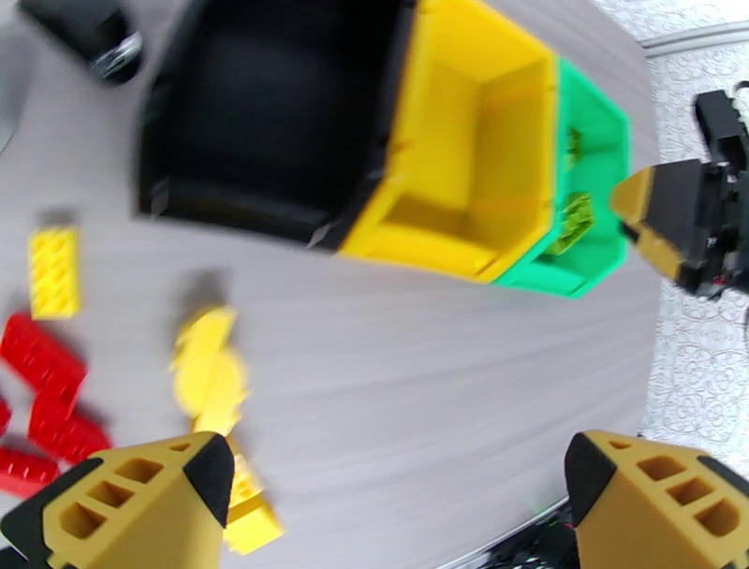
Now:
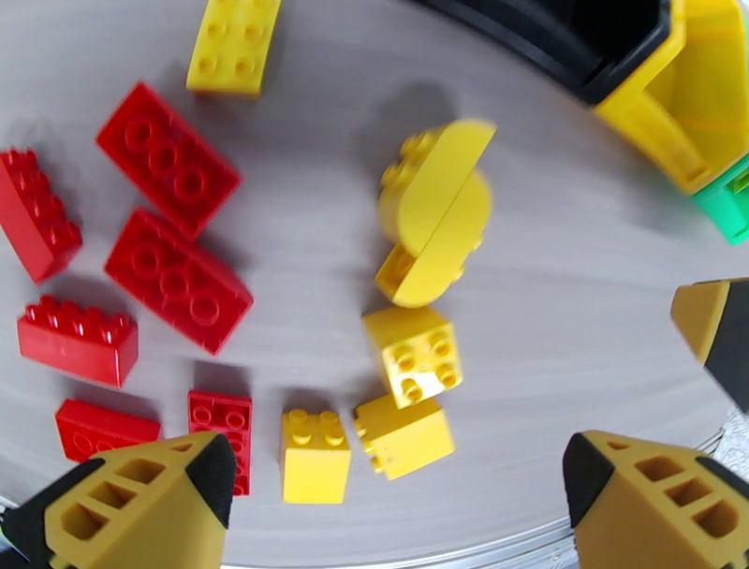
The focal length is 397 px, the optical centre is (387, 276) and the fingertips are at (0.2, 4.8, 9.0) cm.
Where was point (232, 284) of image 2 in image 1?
[99, 441]
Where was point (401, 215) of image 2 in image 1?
[181, 388]
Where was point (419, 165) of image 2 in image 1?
[184, 353]
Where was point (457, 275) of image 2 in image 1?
[232, 421]
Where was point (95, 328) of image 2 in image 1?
[34, 470]
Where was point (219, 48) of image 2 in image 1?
[44, 287]
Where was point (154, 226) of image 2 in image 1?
[47, 407]
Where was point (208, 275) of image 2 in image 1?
[86, 433]
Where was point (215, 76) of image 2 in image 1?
[48, 309]
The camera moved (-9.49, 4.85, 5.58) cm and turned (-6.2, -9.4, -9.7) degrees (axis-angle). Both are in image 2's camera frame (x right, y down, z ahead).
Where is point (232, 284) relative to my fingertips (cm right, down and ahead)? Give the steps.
In image 1: (99, 441)
Lens distortion: too large to triangulate
Estimated depth ~ 15.0 cm
Right of the camera ~ -6.2 cm
Down from the camera ~ 0.4 cm
Offset = (right, down, depth) - fingertips = (-6.2, 0.4, 15.0) - (0.2, 4.8, 9.0) = (-6.4, -4.4, 6.0) cm
Would the fingertips close on that exact spot? no
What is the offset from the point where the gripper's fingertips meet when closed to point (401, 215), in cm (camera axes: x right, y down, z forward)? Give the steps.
In image 1: (181, 388)
Lens distortion: too large to triangulate
Estimated depth ~ 15.3 cm
Right of the camera = (x - centre x) * depth / focal length = (401 - 387) * 15.3 / 397 = 0.5 cm
Down from the camera = (y - centre y) * depth / focal length = (215 - 276) * 15.3 / 397 = -2.4 cm
Offset = (right, down, depth) - fingertips = (0.5, -2.4, 15.3) - (0.2, 4.8, 9.0) = (0.3, -7.2, 6.3) cm
Would the fingertips close on that exact spot? no
